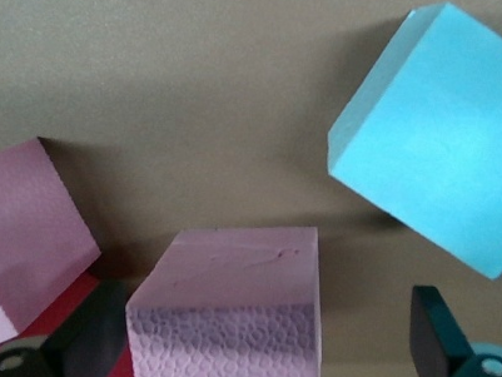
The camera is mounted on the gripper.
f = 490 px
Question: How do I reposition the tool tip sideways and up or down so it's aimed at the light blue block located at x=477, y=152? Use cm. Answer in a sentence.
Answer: 6.1cm right and 5.7cm up should do it.

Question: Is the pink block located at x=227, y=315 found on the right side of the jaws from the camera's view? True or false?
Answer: False

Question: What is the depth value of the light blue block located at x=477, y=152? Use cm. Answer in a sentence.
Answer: The light blue block located at x=477, y=152 sits about 13.8cm away.

